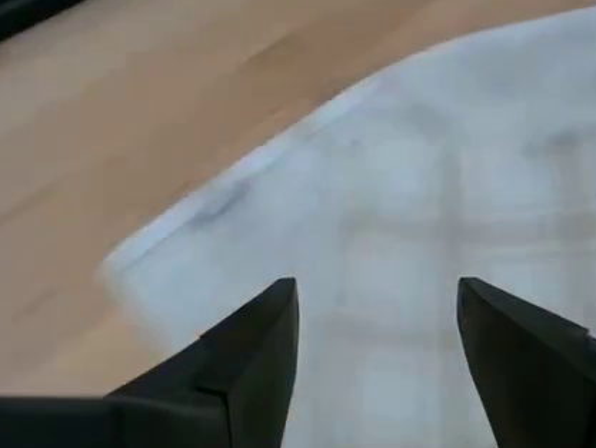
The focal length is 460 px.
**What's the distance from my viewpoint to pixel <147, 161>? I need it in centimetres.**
32.1 centimetres

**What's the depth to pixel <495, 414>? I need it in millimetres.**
83 millimetres

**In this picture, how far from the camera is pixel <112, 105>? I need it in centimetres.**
33.4 centimetres

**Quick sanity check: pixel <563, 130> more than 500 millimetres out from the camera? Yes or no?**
No

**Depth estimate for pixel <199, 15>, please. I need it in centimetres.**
36.1 centimetres

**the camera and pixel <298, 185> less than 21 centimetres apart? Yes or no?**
No

